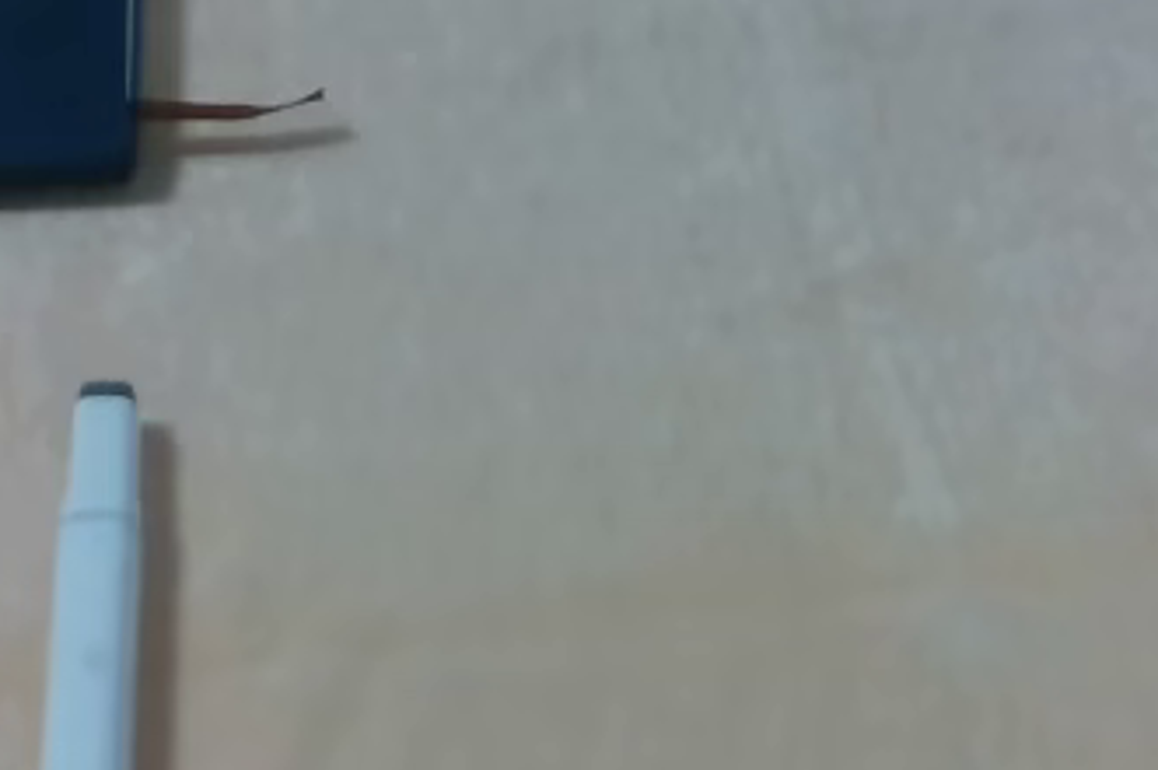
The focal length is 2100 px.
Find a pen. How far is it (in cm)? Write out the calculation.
Location: (99, 526)
Edges: (43, 741), (130, 745)
Span in the image = sqrt((130 - 43)**2 + (745 - 741)**2) = 87 px
Actual span ~ 1.6 cm
Distance = focal length * actual span / span in the image = 2100 * 1.6 / 87 = 38.6 cm
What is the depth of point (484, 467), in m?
0.45
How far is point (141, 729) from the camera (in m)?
0.41
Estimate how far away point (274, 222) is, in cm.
49.4
